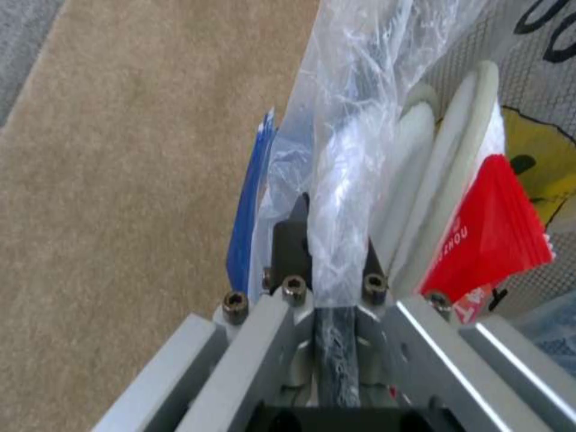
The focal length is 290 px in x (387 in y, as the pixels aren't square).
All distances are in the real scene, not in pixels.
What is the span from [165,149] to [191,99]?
0.256 ft

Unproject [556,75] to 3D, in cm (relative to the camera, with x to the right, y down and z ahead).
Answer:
(14.2, -5.7, 15.6)

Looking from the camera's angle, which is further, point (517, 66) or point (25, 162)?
point (25, 162)

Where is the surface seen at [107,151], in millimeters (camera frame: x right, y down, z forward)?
(-262, -73, 420)

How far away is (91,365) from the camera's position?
339mm

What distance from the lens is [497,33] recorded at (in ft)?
0.513

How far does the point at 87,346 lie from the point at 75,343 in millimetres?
13

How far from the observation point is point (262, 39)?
53.7cm

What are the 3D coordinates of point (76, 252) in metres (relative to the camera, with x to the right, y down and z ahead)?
(-0.272, 0.032, 0.372)

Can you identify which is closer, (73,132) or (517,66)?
(517,66)

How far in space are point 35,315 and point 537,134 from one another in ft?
1.627

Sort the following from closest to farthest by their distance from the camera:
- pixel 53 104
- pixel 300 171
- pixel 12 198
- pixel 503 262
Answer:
pixel 503 262, pixel 300 171, pixel 12 198, pixel 53 104

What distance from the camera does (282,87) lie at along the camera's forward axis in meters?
0.513

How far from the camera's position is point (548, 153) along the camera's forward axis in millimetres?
178

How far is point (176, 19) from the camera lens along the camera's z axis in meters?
0.516

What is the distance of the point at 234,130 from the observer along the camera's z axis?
0.469m

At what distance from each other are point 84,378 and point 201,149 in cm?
26.6

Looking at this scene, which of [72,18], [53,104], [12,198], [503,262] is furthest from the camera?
[72,18]

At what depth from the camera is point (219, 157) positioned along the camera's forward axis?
45.0 centimetres

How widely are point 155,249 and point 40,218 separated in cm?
14.8

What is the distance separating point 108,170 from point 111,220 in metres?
0.059

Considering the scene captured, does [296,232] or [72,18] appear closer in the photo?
[296,232]

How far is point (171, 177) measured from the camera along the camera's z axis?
1.396 ft
